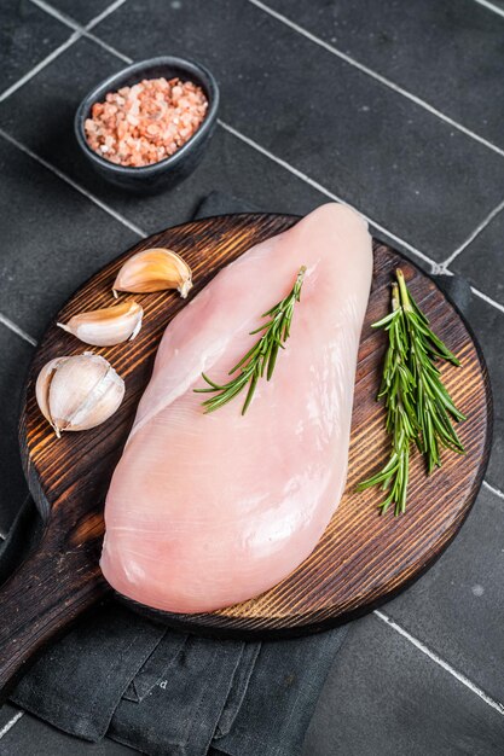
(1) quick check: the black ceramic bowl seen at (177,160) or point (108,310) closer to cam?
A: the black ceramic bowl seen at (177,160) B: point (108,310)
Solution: B
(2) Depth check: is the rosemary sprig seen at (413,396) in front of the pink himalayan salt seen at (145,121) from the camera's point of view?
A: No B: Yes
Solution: B
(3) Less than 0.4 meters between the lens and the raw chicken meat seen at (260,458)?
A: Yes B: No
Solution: B
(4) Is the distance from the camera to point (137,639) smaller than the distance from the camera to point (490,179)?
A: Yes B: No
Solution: A
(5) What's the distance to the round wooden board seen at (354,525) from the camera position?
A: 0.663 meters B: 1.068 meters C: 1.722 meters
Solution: A
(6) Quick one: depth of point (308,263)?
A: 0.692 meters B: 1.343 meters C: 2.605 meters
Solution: A
